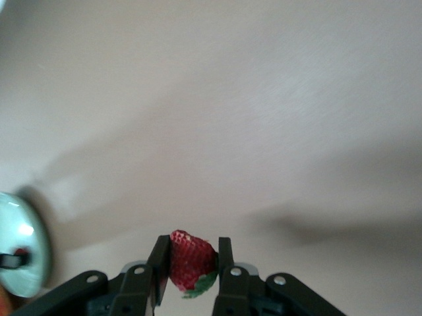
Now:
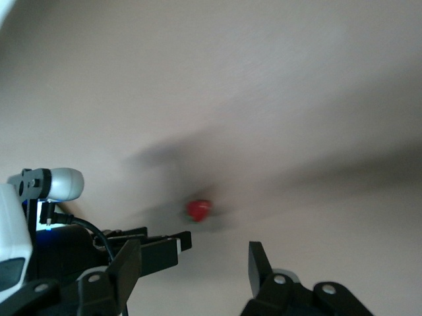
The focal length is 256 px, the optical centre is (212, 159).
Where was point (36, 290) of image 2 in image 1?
on the gripper
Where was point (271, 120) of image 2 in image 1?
[312, 88]
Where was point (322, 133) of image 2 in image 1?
[393, 103]
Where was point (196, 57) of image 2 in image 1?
[213, 11]
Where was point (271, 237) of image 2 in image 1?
[305, 267]
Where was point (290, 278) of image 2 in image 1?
on the gripper
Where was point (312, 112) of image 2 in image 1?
[378, 71]
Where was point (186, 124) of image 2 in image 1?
[194, 102]
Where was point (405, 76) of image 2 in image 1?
out of view
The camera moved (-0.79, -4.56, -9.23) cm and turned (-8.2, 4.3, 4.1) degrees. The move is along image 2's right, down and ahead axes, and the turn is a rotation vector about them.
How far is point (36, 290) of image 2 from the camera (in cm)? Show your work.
In image 1: it moves with the camera, so can't triangulate
Estimated depth ≈ 10.1 cm
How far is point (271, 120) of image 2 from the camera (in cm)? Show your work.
In image 1: (312, 88)
Lens distortion: small
Without the rotation = (312, 88) rotated by (8.2, -4.3, -4.1) degrees = (288, 42)
Parallax in y = 42 - 120 = -78 px
Pixels from centre = 42 - 159 = -117 px
Depth = (focal length * move down - pixels from centre * move ahead) / parallax = (256 * (-4.56) - (-117) * (-9.23)) / (-78) = (-1167.36 - 1079.91) / (-78) = -2247.27 / (-78) = 28.8 cm
